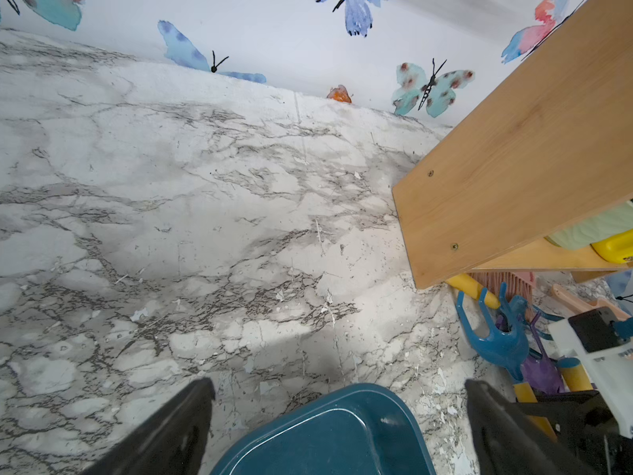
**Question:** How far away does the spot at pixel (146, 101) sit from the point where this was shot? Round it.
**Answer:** roughly 34 centimeters

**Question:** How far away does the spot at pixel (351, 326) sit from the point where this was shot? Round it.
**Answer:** roughly 29 centimeters

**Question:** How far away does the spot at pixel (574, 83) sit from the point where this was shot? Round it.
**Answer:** roughly 20 centimeters

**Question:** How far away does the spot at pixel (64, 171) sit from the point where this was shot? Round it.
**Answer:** roughly 27 centimeters

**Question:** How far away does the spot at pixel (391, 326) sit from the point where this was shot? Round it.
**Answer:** roughly 30 centimeters

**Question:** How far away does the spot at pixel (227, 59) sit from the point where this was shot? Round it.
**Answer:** roughly 39 centimeters

